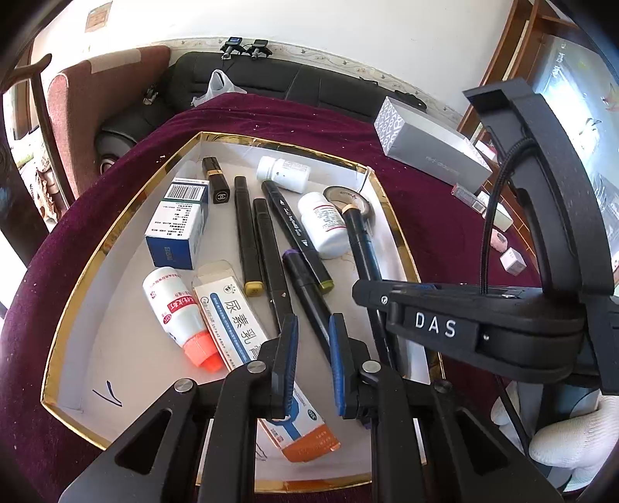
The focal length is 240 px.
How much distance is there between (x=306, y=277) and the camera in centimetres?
17.7

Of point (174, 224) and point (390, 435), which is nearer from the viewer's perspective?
point (390, 435)

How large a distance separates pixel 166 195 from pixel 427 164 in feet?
1.699

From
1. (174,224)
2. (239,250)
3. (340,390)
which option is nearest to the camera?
(340,390)

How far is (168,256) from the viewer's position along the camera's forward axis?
0.485 feet

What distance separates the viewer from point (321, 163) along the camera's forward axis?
0.279 metres

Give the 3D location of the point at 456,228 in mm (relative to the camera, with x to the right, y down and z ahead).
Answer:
(256, -60, 357)

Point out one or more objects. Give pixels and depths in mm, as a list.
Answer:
- red-capped bottle (174, 309): 116 mm
- purple-capped marker (305, 282): 174 mm
- orange-capped marker (359, 240): 171 mm
- long carton (240, 329): 129 mm
- blue-and-white box (178, 220): 146 mm

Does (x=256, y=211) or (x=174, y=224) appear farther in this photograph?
(x=256, y=211)

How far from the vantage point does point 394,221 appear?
21.8cm

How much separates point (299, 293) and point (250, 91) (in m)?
1.409

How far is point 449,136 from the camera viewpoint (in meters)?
0.539

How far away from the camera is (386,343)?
0.147m

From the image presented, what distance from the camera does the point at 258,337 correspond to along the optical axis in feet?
0.425

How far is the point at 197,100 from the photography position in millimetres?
907

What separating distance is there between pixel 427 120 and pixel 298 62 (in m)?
1.204

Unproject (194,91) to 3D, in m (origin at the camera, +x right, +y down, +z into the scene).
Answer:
(-0.687, -1.012, 1.010)

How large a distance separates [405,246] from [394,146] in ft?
1.160
